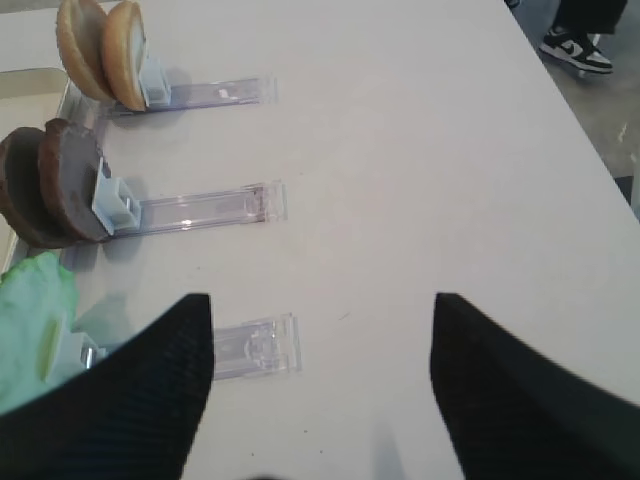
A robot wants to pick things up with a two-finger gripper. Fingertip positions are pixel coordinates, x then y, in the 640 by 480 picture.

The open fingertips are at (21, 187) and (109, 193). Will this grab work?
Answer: Yes

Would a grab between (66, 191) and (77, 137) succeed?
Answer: No

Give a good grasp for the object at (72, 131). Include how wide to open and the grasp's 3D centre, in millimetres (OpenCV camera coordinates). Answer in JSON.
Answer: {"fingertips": [[26, 177], [115, 163]], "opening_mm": 61, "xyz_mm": [-178, -38, 348]}

